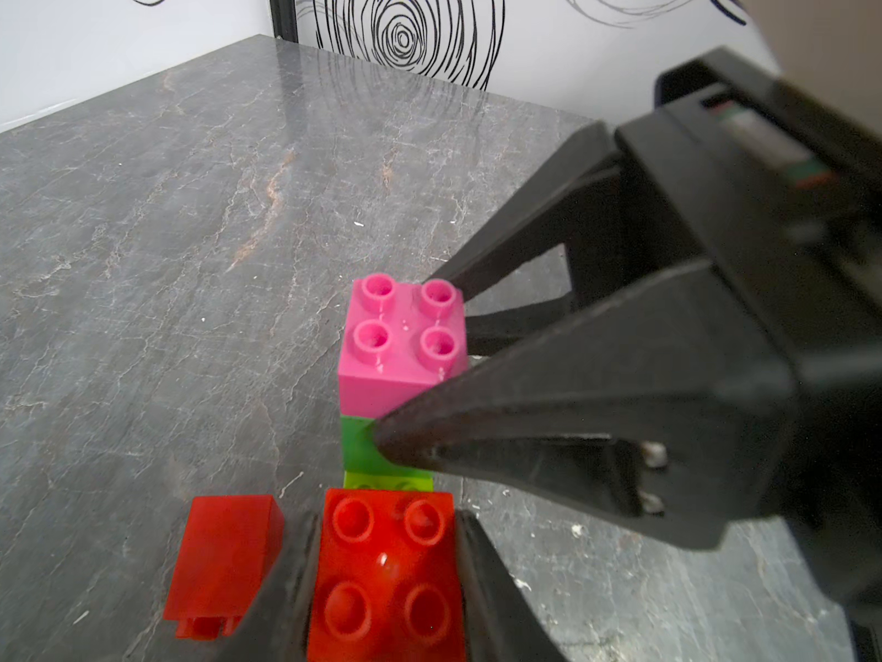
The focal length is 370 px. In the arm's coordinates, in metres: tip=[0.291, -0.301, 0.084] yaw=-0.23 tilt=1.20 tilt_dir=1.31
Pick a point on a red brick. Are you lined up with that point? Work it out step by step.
Red brick: at (386, 580)
Where the gripper would land if lowered straight down: (387, 543)
Offset right in the picture ≈ -0.002 m
Offset up in the picture ≈ -0.010 m
Picture right, in the arm's axes = (cos(yaw), sin(yaw)) = (cos(-0.23), sin(-0.23)) = (0.974, -0.228)
Picture up, in the arm's axes = (-sin(yaw), cos(yaw)) = (0.228, 0.974)
Move = offset right * picture right + offset up * picture up = -0.002 * (0.974, -0.228) + (-0.010) * (0.228, 0.974) = (-0.004, -0.009) m
Target = tip + move = (0.291, -0.301) + (-0.004, -0.009) = (0.287, -0.310) m
Distance to move = sqrt((-0.004)^2 + (-0.009)^2) = 0.010 m
Lined up (within 0.02 m)? 0.010 < 0.02, so yes
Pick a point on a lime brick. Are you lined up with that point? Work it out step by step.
Lime brick: at (388, 479)
Where the gripper would land if lowered straight down: (387, 543)
Offset right in the picture ≈ 0.001 m
Offset up in the picture ≈ 0.020 m
Picture right, in the arm's axes = (cos(yaw), sin(yaw)) = (cos(-0.23), sin(-0.23)) = (0.974, -0.228)
Picture up, in the arm's axes = (-sin(yaw), cos(yaw)) = (0.228, 0.974)
Move = offset right * picture right + offset up * picture up = 0.001 * (0.974, -0.228) + 0.020 * (0.228, 0.974) = (0.006, 0.019) m
Target = tip + move = (0.291, -0.301) + (0.006, 0.019) = (0.297, -0.282) m
Distance to move = sqrt(0.006^2 + 0.019^2) = 0.01992 m
Lined up (within 0.02 m)? 0.01992 < 0.02, so yes
